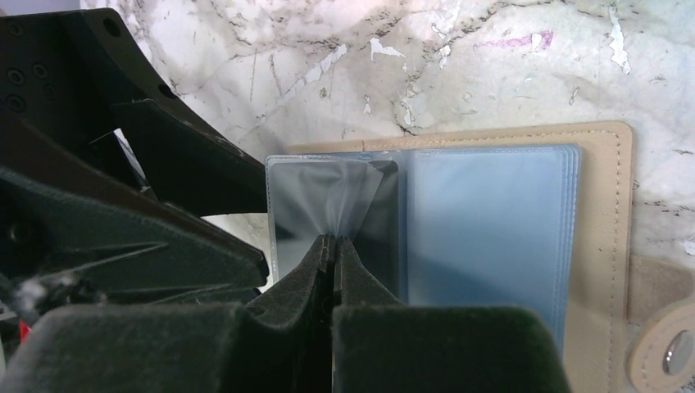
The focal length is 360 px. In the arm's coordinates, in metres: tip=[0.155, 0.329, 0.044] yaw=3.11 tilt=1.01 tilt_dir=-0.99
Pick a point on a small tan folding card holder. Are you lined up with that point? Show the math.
Small tan folding card holder: pixel (626, 291)
Where the gripper would land if it went straight down: (382, 232)
Gap right in the image: about 0.095 m
Gap up in the image: about -0.007 m
Image right, in the arm's axes = (cos(yaw), sin(yaw)) = (cos(3.11), sin(3.11)) = (-1.000, 0.032)
Image up, in the arm's axes = (-sin(yaw), cos(yaw)) = (-0.032, -1.000)
Move = gap right * image right + gap up * image up = 0.095 * (-1.000, 0.032) + (-0.007) * (-0.032, -1.000) = (-0.095, 0.010) m
Target = tip + move = (0.155, 0.329) + (-0.095, 0.010) = (0.060, 0.339) m
Length of the move = sqrt((-0.095)^2 + 0.010^2) = 0.096 m
Lined up (within 0.02 m)? 0.096 >= 0.02, so no
